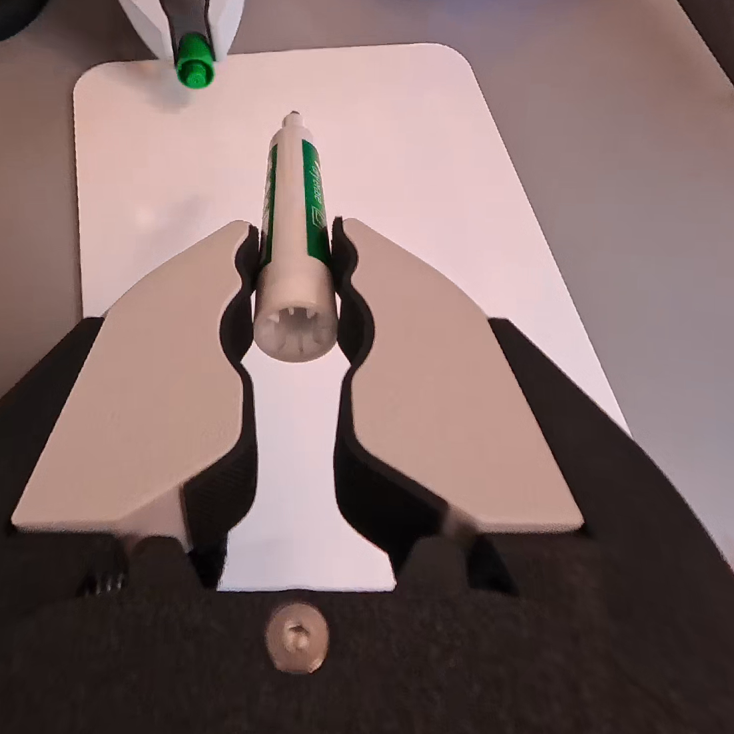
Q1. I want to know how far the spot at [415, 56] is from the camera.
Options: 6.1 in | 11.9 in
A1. 11.9 in

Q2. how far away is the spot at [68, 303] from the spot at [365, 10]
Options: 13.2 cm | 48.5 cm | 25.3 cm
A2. 25.3 cm

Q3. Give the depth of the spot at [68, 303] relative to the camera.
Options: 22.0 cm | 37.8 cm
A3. 22.0 cm

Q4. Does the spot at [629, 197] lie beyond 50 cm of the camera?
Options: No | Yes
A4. No

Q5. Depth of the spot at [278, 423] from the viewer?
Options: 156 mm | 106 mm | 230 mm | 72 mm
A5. 230 mm

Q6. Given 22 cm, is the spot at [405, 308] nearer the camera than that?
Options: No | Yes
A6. Yes

